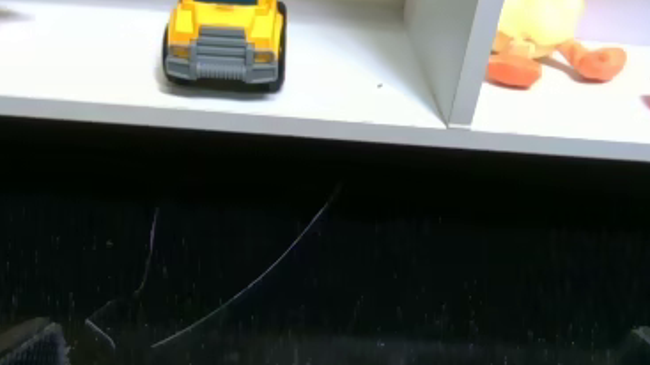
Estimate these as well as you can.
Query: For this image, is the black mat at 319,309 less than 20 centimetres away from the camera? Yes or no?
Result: no
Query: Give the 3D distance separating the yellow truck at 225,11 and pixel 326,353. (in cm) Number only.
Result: 17.9
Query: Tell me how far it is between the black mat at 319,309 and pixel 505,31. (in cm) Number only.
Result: 19.7
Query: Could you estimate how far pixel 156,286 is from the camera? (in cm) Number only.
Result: 31.5
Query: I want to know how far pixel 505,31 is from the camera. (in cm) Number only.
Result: 34.7
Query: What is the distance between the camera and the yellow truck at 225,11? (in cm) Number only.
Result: 28.5
